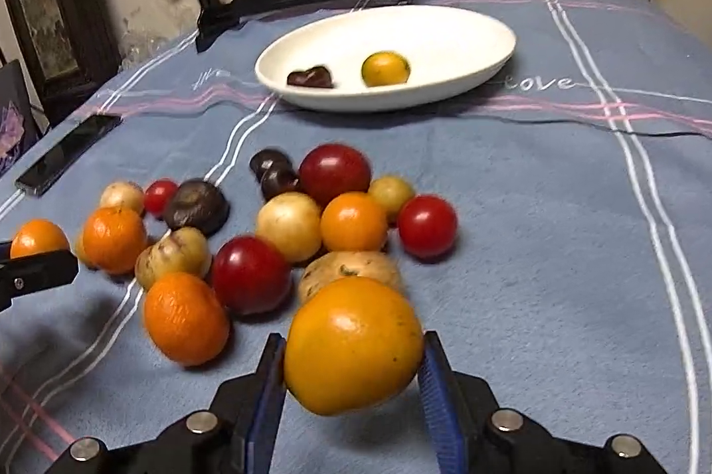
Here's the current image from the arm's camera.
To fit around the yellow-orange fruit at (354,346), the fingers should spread 3.8 centimeters.
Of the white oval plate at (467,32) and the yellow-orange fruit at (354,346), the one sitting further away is the white oval plate.
